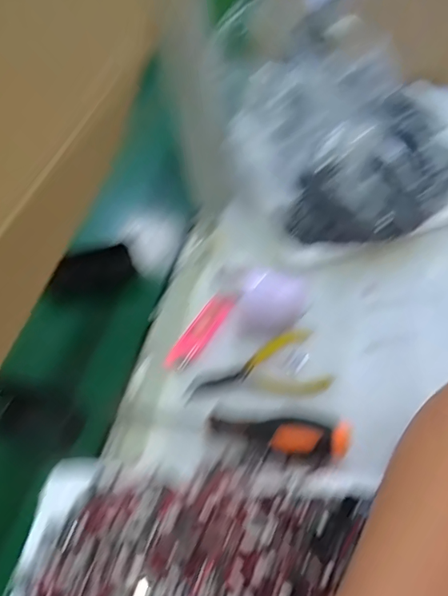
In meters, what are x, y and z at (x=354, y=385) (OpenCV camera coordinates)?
(0.104, 0.070, 0.381)

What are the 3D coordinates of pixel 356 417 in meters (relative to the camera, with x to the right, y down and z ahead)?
(0.099, 0.089, 0.356)

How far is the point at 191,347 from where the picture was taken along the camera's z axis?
42.1 centimetres

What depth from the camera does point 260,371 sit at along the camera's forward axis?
40.1 cm

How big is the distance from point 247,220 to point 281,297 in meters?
0.109

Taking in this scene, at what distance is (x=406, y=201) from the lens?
0.446 meters

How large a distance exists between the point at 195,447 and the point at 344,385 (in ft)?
0.417

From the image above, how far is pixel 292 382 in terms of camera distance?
0.388 meters

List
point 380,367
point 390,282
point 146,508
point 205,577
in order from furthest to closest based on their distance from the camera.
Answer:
point 390,282, point 380,367, point 146,508, point 205,577

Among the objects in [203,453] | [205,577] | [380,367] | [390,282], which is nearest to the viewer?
[205,577]

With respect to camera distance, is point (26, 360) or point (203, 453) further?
point (26, 360)

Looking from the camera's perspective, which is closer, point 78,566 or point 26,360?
point 78,566

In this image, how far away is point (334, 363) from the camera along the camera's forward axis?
0.394 meters

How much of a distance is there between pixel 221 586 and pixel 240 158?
0.382 meters

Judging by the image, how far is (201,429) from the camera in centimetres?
36.6

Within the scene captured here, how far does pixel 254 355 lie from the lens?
405 mm

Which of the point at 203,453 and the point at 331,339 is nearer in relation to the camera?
the point at 203,453

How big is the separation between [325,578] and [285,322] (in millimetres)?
199

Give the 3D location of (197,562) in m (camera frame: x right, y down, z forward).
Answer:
(-0.015, 0.150, 0.270)

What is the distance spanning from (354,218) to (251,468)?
240 millimetres

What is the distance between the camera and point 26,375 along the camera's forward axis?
1.469 feet

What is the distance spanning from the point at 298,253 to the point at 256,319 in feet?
0.290

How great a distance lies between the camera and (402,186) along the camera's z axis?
1.497 feet
